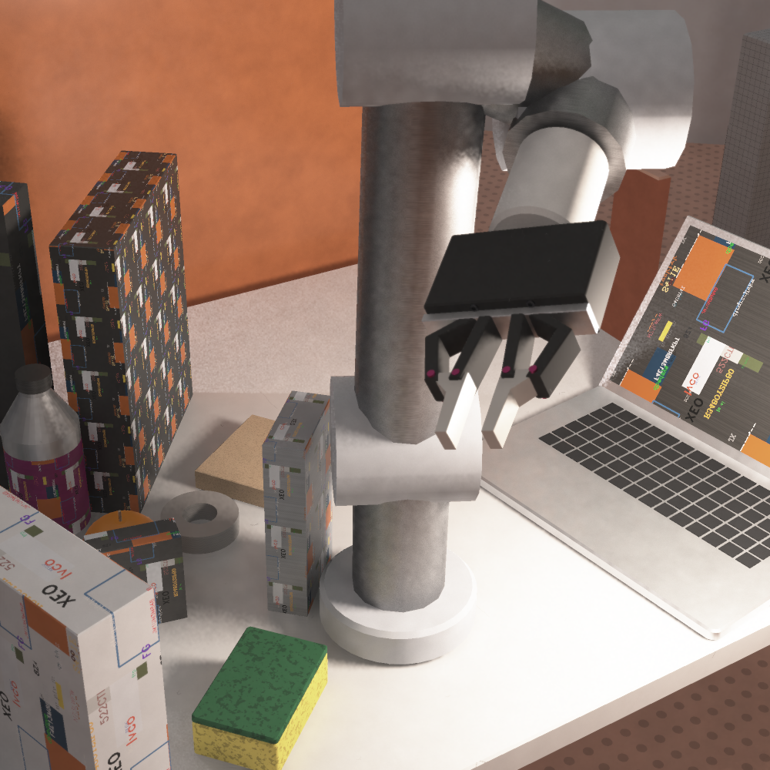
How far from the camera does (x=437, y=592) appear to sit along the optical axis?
1.08 meters

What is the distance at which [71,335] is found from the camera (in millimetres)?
1134

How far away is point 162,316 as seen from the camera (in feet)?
4.13

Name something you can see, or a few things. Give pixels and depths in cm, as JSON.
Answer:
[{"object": "sponge", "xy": [260, 700], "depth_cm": 97.5}, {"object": "box", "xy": [297, 502], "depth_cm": 105.2}]

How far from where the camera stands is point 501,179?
11.961ft

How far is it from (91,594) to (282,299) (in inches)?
33.43

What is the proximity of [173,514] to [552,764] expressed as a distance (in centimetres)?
86.5

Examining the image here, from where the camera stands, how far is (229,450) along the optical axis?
1288mm

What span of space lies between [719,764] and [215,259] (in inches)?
38.88

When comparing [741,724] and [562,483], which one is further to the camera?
[741,724]

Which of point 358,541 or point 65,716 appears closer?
point 65,716

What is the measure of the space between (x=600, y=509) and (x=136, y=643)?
0.56 m

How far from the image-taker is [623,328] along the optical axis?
106.45 inches

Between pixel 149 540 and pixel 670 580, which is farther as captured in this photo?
pixel 670 580

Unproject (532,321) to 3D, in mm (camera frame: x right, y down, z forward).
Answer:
(81, -35, 715)

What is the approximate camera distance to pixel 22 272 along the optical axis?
115.5 centimetres

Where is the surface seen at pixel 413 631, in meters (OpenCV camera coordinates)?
(0.023, 0.198, 1.049)

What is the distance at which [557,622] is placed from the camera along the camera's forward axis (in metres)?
1.11
